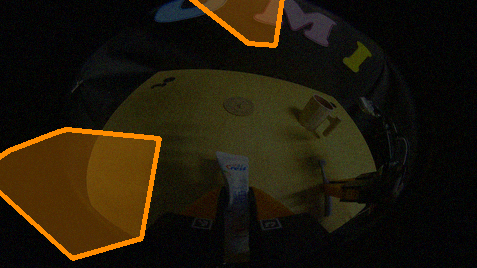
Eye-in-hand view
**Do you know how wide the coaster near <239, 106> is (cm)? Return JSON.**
{"answer_cm": 9.3}

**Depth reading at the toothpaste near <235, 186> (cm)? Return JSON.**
{"answer_cm": 11.9}

